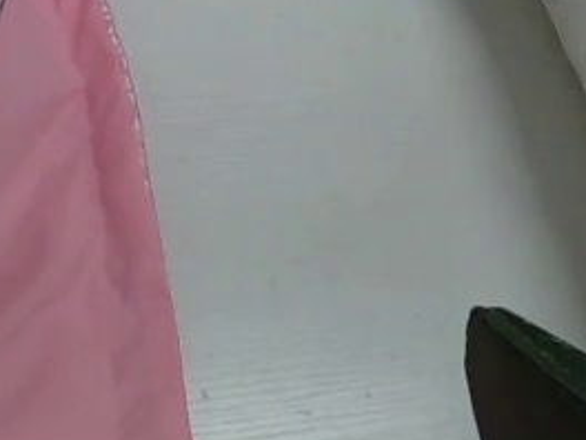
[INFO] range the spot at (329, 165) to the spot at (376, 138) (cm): 3.8
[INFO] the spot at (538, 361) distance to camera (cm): 11.8
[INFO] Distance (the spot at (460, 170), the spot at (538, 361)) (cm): 39.6
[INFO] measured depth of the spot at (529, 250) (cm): 49.7
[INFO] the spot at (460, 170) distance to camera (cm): 50.6
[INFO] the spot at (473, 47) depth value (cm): 55.6
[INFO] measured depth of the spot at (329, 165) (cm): 47.3
